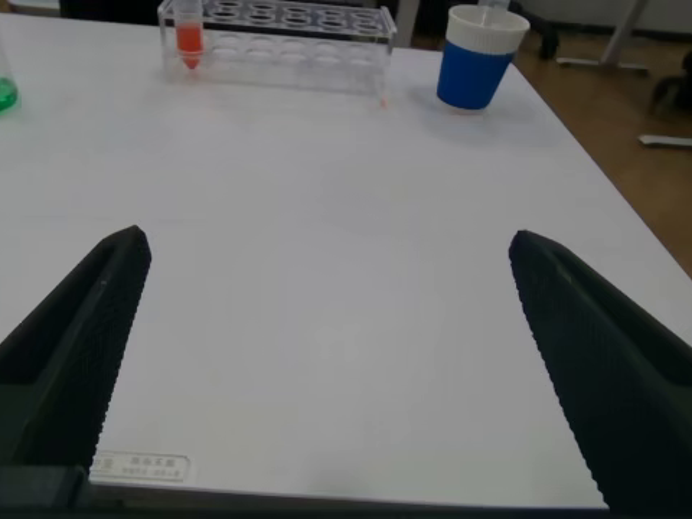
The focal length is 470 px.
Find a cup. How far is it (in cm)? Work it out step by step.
Location: (486, 30)
Opposite edges: (444, 53), (508, 63)
Size in pixels = sqrt((508 - 444)**2 + (63 - 53)**2) = 65 px
Real size ~ 6.3 cm
Depth = focal length * real size / size in pixels = 470 * 6.3 / 65 = 45.6 cm
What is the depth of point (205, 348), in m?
0.26
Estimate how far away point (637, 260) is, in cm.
34.9
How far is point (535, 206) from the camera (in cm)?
38.8
